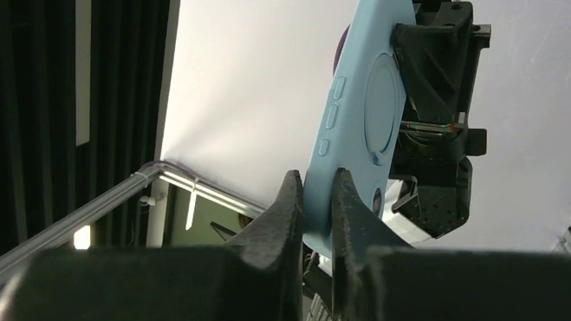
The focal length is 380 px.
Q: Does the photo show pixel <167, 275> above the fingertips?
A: no
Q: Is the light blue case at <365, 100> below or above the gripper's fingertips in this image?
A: above
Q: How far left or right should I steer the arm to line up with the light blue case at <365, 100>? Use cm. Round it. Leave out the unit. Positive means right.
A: +2
